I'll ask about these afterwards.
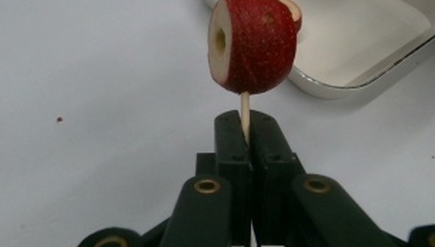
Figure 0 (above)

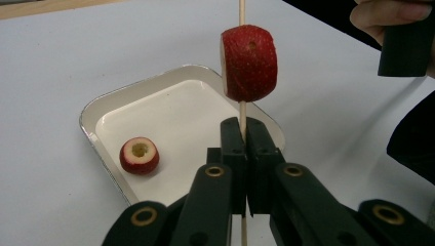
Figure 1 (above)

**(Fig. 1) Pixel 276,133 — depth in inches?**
8.7

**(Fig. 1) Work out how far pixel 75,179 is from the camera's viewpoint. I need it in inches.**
7.0

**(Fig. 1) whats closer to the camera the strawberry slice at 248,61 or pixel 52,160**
strawberry slice at 248,61

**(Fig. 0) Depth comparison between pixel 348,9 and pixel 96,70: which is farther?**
pixel 348,9

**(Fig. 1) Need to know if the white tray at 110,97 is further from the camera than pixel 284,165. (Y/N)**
Y

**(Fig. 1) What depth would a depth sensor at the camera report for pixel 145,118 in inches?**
8.9

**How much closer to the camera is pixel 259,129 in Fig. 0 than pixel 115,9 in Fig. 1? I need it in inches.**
10.7

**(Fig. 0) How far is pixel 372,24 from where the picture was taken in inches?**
9.0

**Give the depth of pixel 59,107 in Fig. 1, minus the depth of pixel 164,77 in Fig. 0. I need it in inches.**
1.3

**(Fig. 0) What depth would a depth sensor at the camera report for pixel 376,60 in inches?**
8.2

